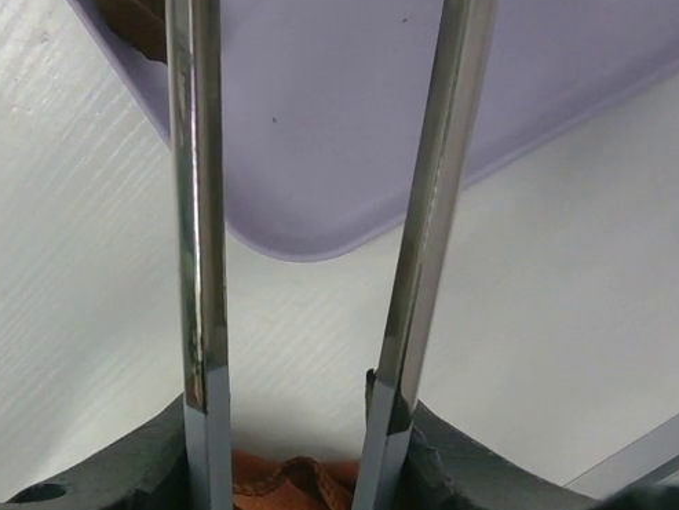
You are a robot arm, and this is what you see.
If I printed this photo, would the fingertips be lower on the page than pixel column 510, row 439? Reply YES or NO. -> NO.
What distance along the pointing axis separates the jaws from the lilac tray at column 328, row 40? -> 10.7 cm.
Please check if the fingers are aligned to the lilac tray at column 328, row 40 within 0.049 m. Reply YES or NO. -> YES.
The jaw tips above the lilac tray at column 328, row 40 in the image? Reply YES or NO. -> NO.
